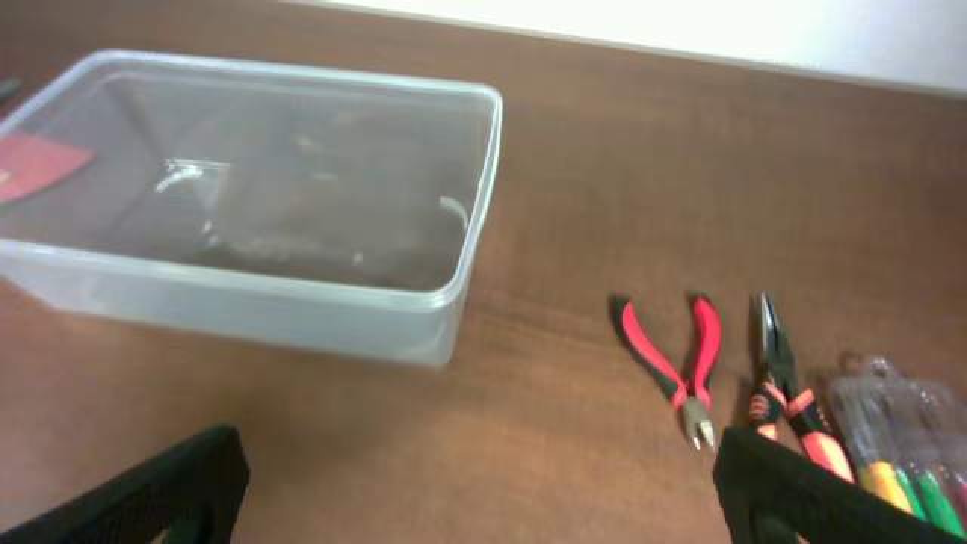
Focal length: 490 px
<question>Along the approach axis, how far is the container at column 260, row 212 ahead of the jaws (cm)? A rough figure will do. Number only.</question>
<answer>32</answer>
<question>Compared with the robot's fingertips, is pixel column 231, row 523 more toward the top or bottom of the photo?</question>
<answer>bottom</answer>
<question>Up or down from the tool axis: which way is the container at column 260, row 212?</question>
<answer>down</answer>
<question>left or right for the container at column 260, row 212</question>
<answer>left</answer>
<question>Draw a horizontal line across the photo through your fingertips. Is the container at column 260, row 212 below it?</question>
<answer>no</answer>
